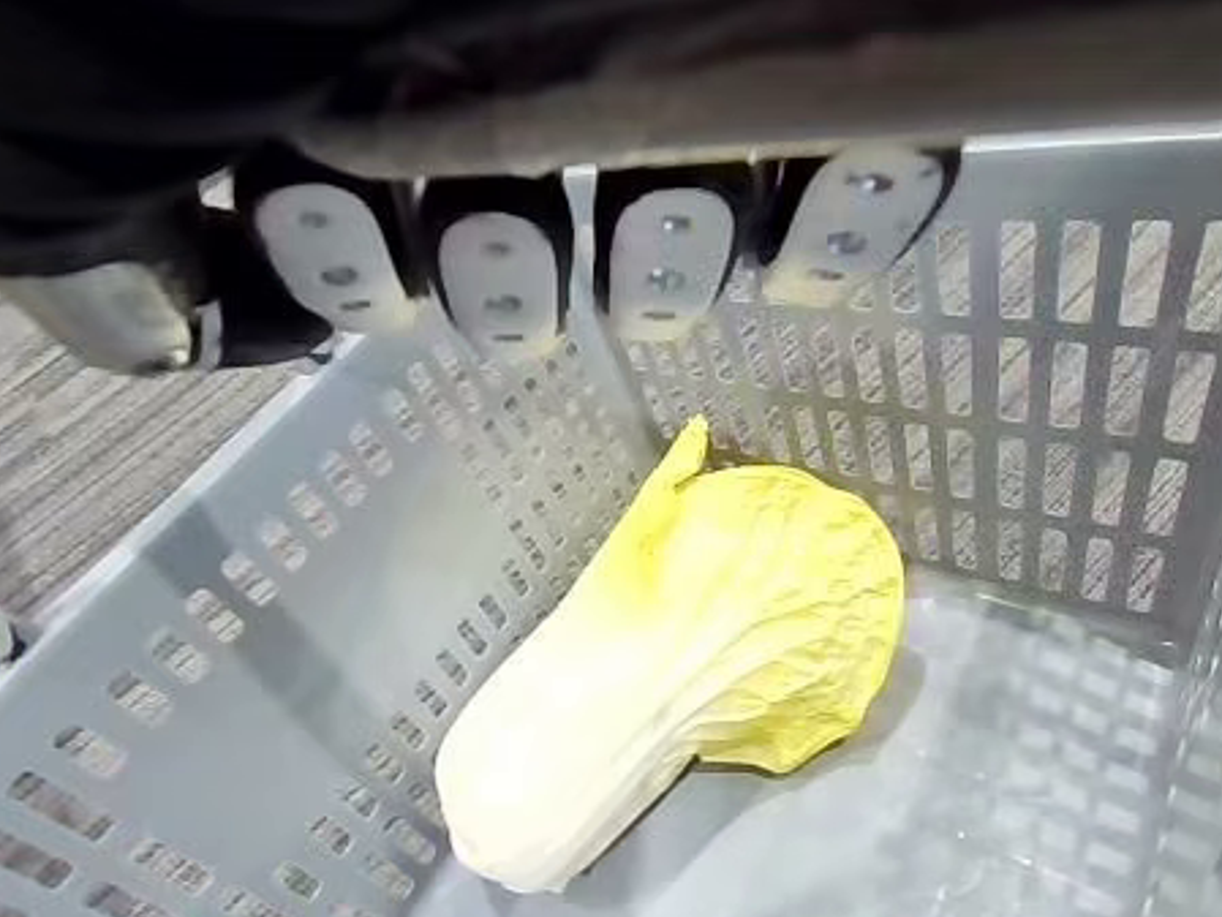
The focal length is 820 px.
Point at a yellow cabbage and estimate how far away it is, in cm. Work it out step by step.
Location: (676, 678)
Endpoints: (525, 890), (839, 490)
Span in pixels = sqrt((839 - 525)^2 + (890 - 490)^2) = 509 px
True span: about 16.7 cm
Distance = focal length * true span / span in pixels = 820 * 16.7 / 509 = 26.9 cm
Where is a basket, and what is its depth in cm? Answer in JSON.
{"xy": [1177, 365], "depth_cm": 20.8}
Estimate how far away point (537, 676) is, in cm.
28.1
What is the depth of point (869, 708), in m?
0.281
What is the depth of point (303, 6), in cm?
5.7
